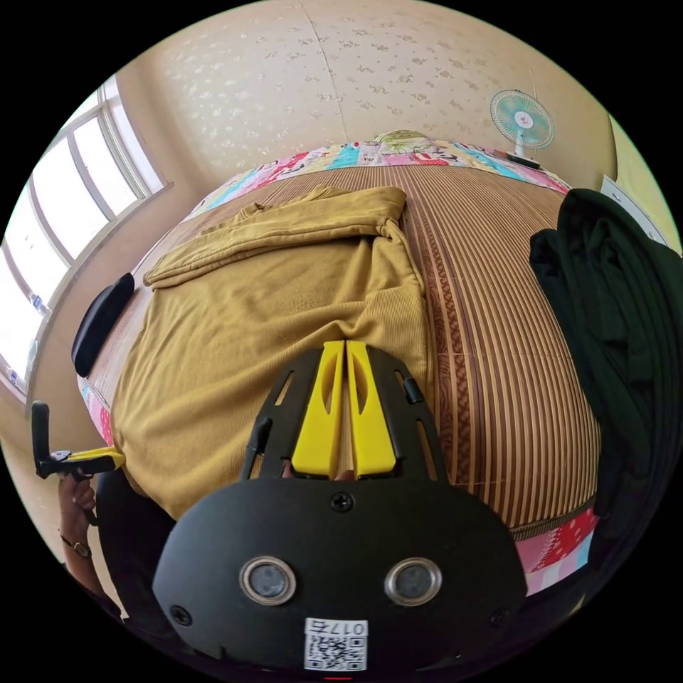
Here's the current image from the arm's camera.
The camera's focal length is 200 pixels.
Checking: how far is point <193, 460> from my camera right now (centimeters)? 12.8 cm
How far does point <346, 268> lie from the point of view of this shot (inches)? 8.8 in
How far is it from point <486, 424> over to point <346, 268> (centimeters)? 20.8 cm
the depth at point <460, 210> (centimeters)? 26.7 cm
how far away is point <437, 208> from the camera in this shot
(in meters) 0.281 m
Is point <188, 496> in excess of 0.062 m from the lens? Yes
